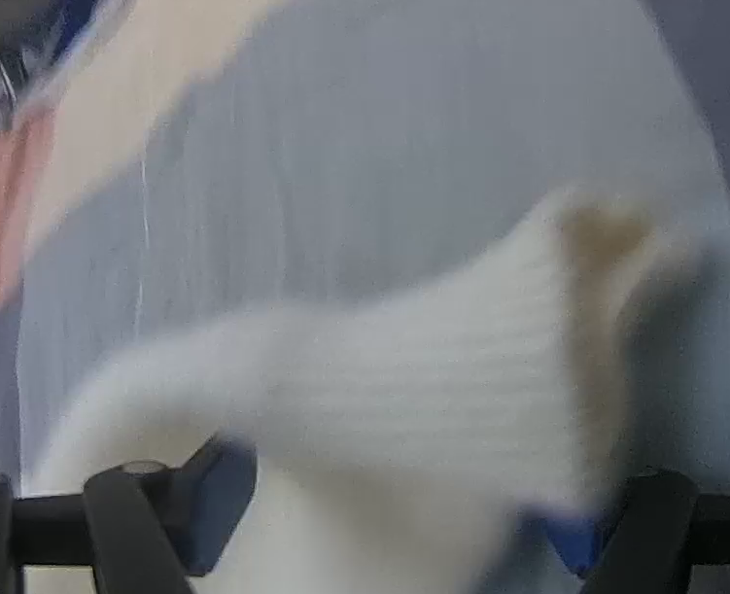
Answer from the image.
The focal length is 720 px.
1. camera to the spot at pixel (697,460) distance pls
12.1 cm.
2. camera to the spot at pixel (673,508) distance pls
8.4 cm.
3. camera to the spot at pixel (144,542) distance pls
7.7 cm.
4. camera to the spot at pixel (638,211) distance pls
14.5 cm.
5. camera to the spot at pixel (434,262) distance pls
18.8 cm.
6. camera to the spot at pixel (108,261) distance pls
37.5 cm.
